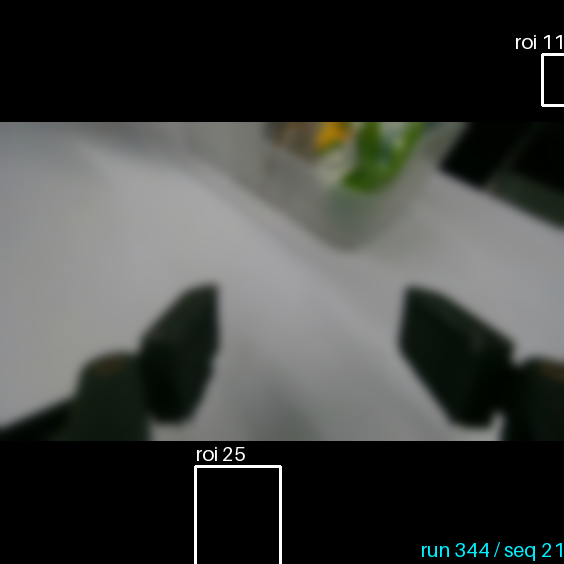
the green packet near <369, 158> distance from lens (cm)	17.5
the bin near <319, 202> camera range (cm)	20.8
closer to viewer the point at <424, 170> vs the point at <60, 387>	point at <60, 387>
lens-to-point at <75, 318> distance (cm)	15.1
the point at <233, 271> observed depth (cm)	19.2
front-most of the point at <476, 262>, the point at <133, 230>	point at <133, 230>
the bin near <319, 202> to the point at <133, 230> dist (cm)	13.4
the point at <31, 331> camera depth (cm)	14.3
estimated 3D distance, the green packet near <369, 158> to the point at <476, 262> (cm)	14.9
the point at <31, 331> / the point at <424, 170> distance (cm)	27.0
